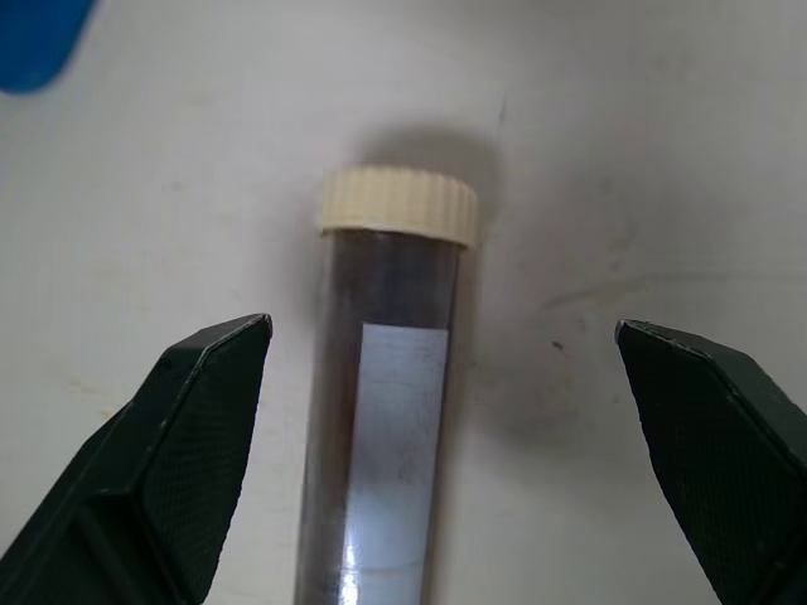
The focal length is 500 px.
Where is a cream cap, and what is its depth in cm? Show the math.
Position in the image: (401, 201)
Endpoints: (324, 196), (477, 211)
Span in pixels = √((477 - 324)² + (211 - 196)²) = 154 px
Actual span ≈ 3.4 cm
Distance = focal length × actual span / span in pixels = 500 × 3.4 / 154 = 11.0 cm
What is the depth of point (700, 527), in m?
0.07
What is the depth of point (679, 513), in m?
0.08
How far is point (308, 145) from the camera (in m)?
0.13
